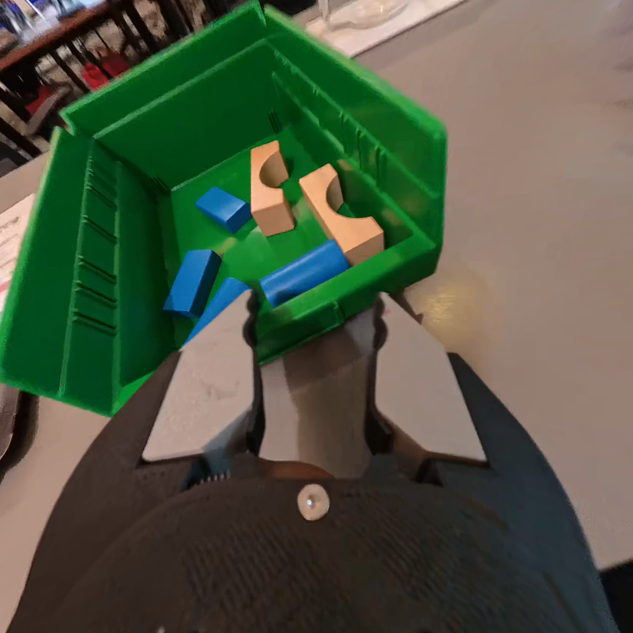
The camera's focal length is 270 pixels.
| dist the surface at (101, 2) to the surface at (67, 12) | 0.28 metres. |
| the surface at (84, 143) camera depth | 0.26 metres. |
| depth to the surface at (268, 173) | 0.25 metres. |
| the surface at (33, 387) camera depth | 0.12 metres. |
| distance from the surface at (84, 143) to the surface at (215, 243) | 0.16 metres. |
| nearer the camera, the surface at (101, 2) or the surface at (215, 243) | The surface at (215, 243). |
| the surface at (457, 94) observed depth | 0.27 metres. |
